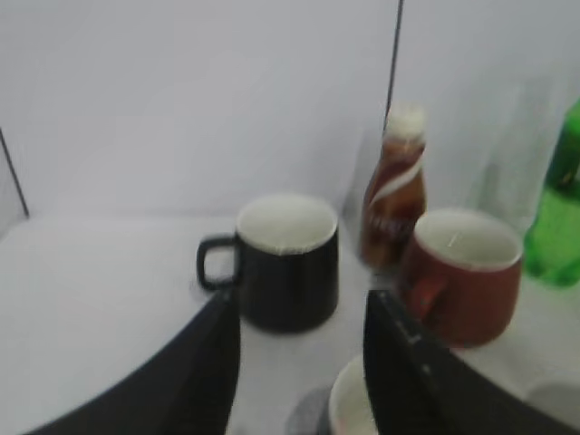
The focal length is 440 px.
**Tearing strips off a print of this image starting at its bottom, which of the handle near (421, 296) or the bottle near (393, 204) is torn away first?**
the handle

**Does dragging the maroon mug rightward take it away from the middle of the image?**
yes

